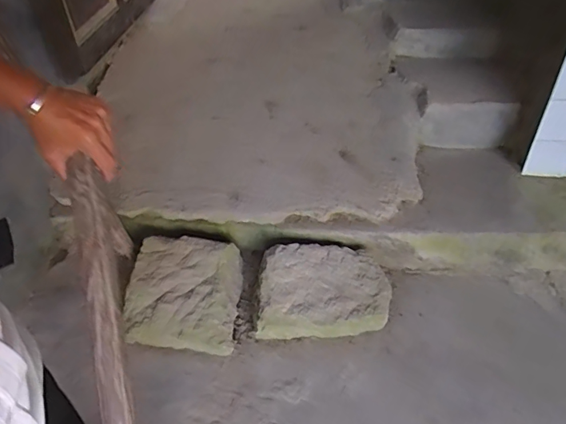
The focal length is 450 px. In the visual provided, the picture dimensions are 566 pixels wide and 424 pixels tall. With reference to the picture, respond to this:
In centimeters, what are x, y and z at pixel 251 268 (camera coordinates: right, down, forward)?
(-10.7, 18.9, 151.2)

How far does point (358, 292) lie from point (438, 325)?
0.903ft

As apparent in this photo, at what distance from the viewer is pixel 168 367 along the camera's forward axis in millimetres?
1284

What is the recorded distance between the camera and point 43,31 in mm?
1429

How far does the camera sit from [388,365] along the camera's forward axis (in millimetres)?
1269

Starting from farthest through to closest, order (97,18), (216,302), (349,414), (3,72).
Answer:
1. (97,18)
2. (216,302)
3. (349,414)
4. (3,72)

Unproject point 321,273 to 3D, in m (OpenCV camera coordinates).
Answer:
(0.115, 0.187, 1.367)

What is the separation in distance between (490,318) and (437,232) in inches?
11.92

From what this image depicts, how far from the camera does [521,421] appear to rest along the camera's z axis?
3.755 feet

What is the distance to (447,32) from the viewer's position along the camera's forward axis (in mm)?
1938

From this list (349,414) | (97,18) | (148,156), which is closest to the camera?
(349,414)

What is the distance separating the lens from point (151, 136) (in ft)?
6.363

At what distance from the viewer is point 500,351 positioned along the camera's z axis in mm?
1315

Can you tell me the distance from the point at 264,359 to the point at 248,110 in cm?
101.1

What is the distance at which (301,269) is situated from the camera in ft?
4.463

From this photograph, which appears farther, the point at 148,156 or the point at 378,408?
the point at 148,156

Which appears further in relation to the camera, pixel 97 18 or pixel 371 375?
pixel 97 18

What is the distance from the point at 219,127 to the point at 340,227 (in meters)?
0.700

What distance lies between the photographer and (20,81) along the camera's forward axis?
19.23 inches

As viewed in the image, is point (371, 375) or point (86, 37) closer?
point (371, 375)

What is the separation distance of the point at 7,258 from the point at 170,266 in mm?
1094

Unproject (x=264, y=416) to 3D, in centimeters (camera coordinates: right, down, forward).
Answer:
(-4.7, 53.0, 116.3)

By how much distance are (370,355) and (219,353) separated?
1.417ft
